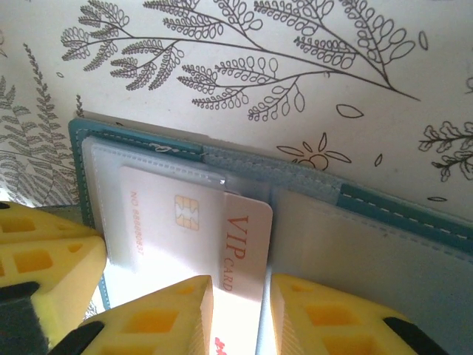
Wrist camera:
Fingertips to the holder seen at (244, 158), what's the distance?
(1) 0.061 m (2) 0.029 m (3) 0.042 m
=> (3)
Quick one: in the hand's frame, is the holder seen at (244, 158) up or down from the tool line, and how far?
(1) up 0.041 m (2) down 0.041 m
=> (1)
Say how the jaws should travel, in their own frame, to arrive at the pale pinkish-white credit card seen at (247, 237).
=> Right 0.002 m, up 0.019 m and forward 0.001 m.
